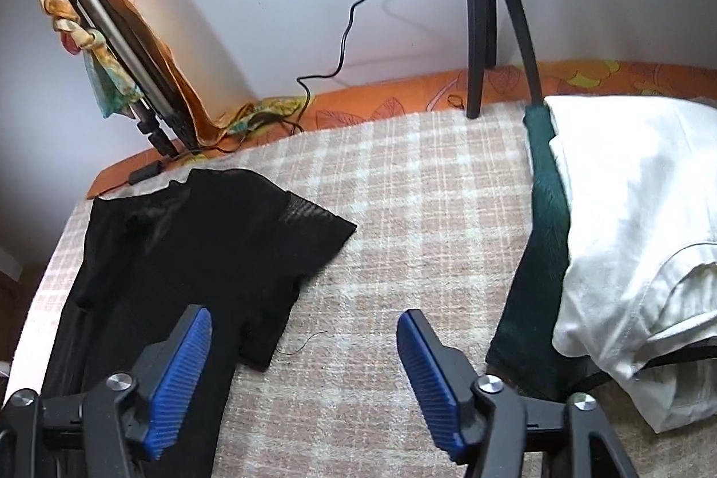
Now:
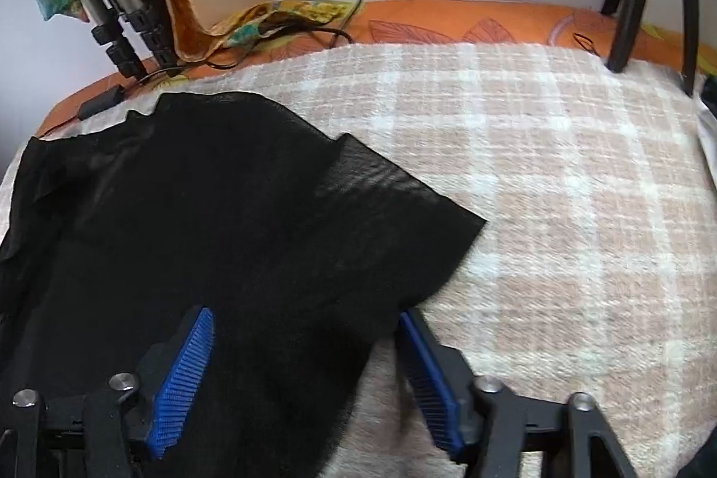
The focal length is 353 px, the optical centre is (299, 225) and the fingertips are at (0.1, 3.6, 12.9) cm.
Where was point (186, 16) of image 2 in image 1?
[200, 114]
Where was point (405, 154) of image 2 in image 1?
[322, 197]
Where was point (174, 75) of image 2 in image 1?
[197, 154]
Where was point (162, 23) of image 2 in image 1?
[186, 121]
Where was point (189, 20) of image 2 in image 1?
[202, 116]
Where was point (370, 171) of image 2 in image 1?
[303, 208]
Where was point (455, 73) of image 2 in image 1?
[357, 145]
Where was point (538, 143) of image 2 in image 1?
[396, 180]
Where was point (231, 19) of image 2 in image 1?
[230, 114]
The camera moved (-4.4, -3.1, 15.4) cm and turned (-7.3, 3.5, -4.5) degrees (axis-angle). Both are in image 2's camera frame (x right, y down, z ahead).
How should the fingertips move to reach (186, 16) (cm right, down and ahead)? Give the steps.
Same point in image 1: (200, 114)
Lens distortion: too large to triangulate
Estimated depth ≈ 24.6 cm
Right of the camera ≈ -9.4 cm
Down from the camera ≈ -17.4 cm
Offset = (right, down, depth) - fingertips = (-9.4, -17.4, 24.6) - (0.1, 3.6, 12.9) = (-9.5, -21.0, 11.7) cm
Is that point where the fingertips would close? no
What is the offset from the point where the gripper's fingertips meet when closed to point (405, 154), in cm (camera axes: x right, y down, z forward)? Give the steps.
Same point in image 1: (322, 197)
Lens distortion: small
Corrected for the turn = (322, 197) rotated by (7.3, -3.5, 4.5) degrees = (305, 152)
Parallax in x = 305 - 405 = -100 px
Pixels from centre = 305 - 299 = 6 px
Depth = (focal length × move right - pixels from centre × move ahead) / parallax = (353 × (-4.4) - 6 × 15.4) / (-100) = (-1553.2 - 92.4) / (-100) = -1645.6 / (-100) = 16.5 cm
Right of the camera ≈ 5.2 cm
Down from the camera ≈ -3.5 cm
Offset = (right, down, depth) - fingertips = (5.2, -3.5, 16.5) - (0.1, 3.6, 12.9) = (5.1, -7.1, 3.6) cm
Is that point where the fingertips would close? no
